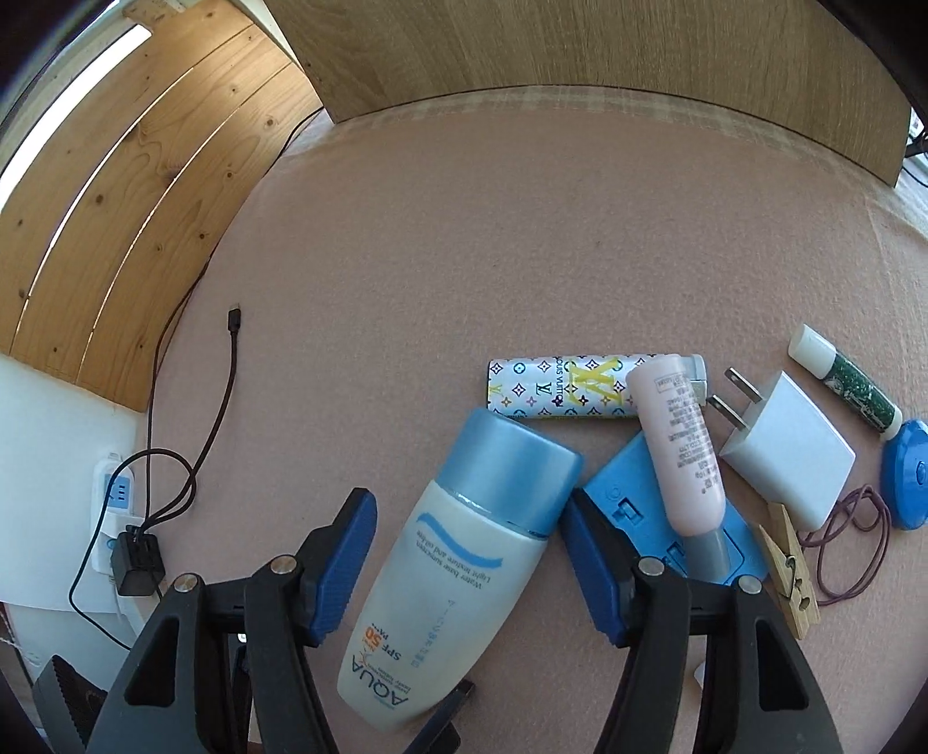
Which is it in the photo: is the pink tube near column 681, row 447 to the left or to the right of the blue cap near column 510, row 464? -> right
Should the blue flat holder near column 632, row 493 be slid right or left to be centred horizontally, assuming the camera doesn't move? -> left
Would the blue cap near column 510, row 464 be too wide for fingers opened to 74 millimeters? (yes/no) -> no
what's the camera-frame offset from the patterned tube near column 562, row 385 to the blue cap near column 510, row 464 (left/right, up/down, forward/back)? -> left 21 millimeters, down 24 millimeters, back 20 millimeters
